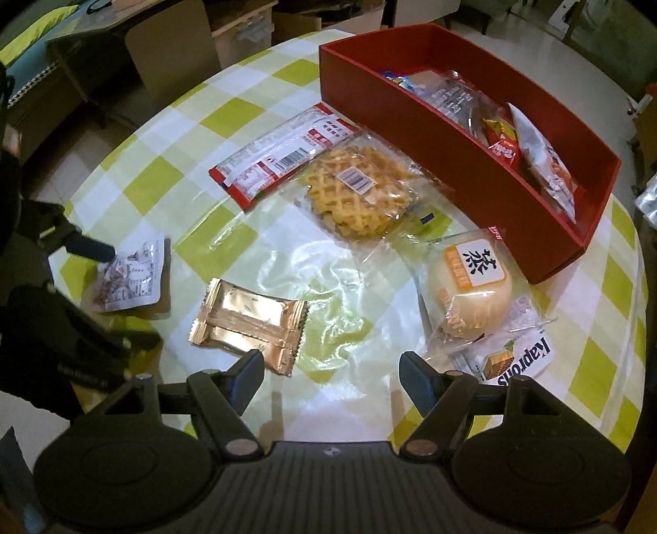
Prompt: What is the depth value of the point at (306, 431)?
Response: About 7.4 inches from the camera.

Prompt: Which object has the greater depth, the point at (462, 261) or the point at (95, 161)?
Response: The farther one is the point at (95, 161).

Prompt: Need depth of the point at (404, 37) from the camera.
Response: Around 10.3 inches.

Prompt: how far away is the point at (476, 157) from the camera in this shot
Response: Close to 7.3 inches.

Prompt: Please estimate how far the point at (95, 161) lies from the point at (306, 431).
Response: Roughly 35.3 inches in a straight line.

